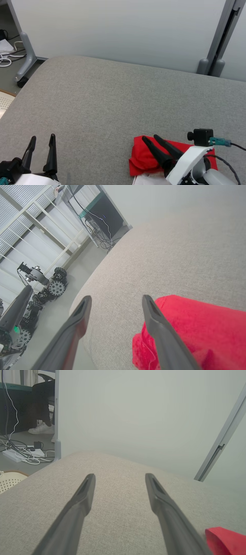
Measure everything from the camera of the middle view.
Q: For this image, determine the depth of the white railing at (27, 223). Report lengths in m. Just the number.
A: 1.929
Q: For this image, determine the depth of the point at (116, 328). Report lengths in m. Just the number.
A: 0.251
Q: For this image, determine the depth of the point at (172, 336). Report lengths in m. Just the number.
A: 0.069
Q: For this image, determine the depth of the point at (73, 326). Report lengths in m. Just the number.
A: 0.073
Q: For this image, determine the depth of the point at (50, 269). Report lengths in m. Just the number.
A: 2.182
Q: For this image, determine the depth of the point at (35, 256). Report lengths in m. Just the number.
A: 2.066
